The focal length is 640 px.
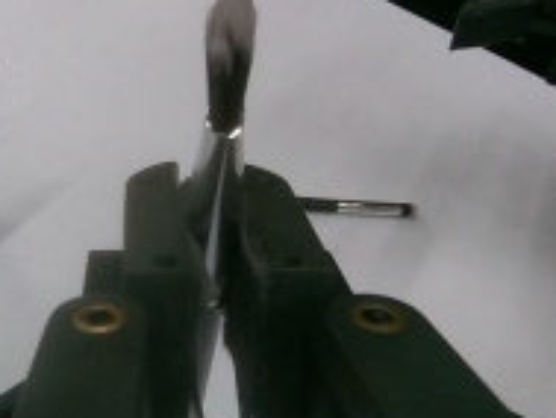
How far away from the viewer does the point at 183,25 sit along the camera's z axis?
0.458 meters

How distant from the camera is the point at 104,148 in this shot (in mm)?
346

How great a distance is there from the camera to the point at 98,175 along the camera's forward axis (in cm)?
33.1

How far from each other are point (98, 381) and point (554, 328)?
35.5cm

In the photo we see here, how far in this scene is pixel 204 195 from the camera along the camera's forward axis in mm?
88

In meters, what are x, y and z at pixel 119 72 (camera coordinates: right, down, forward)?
(-0.102, -0.088, 0.396)

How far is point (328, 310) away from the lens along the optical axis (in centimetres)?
7.6

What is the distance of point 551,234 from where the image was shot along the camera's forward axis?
0.432 meters

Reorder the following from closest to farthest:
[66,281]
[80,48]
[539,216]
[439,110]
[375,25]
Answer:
[66,281]
[80,48]
[539,216]
[439,110]
[375,25]

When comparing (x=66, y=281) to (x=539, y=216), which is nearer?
(x=66, y=281)

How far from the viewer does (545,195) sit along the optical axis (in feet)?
1.502

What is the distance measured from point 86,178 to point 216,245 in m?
0.256

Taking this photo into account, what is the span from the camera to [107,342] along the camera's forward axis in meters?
0.065

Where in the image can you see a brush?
[225,119]

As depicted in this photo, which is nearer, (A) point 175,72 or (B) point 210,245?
(B) point 210,245

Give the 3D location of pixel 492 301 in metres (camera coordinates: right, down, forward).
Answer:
(0.110, 0.048, 0.372)

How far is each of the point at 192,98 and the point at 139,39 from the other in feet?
0.220
